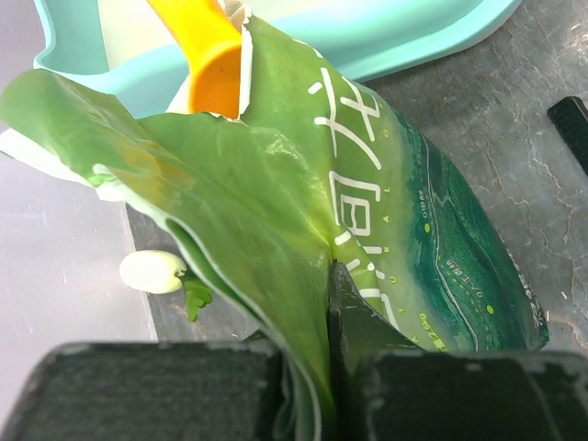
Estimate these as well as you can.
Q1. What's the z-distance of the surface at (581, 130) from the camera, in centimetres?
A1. 26.2 centimetres.

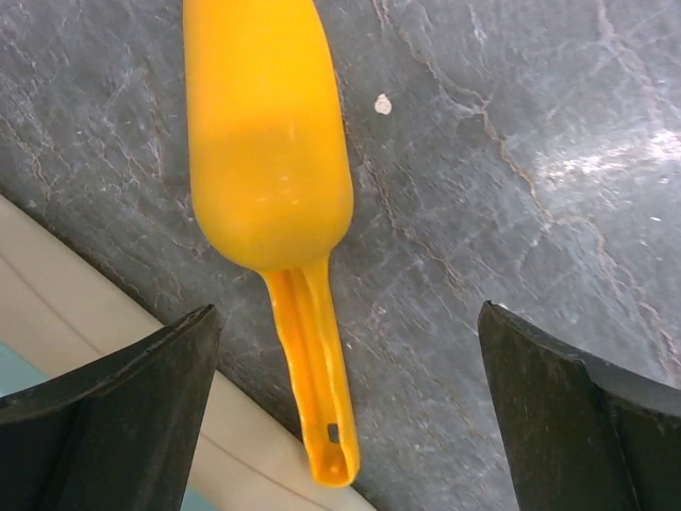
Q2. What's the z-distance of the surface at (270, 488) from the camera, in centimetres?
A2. 20.3 centimetres.

